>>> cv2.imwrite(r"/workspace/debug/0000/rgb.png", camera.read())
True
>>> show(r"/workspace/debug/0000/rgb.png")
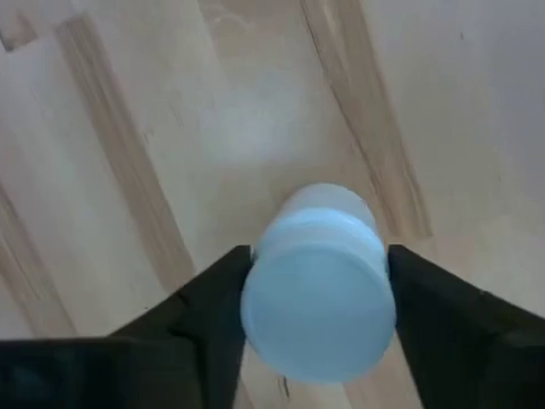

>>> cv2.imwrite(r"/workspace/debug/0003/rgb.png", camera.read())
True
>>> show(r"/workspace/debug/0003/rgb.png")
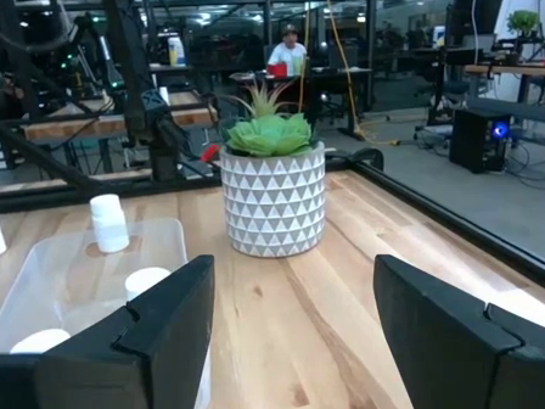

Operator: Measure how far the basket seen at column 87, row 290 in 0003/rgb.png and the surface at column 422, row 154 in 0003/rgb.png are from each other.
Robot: 3850 millimeters
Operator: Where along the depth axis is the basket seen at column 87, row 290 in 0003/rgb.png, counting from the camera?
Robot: 433 millimeters
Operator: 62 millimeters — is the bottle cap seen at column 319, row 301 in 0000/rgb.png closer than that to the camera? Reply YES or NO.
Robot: NO
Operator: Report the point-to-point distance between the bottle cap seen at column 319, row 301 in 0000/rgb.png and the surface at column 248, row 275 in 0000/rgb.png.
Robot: 18 millimeters
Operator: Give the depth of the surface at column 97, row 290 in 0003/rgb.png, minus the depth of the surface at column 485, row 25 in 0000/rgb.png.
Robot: 311 millimeters
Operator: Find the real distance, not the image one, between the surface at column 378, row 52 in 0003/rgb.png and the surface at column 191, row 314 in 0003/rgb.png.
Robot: 4704 millimeters
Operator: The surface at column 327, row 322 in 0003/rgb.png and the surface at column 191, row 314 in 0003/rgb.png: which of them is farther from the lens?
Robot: the surface at column 327, row 322 in 0003/rgb.png
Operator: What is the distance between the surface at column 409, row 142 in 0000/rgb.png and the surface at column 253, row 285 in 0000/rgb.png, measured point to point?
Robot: 87 millimeters
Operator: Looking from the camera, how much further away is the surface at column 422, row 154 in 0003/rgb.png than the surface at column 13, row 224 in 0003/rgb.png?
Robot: 3231 millimeters
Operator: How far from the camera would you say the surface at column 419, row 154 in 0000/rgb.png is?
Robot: 137 millimeters
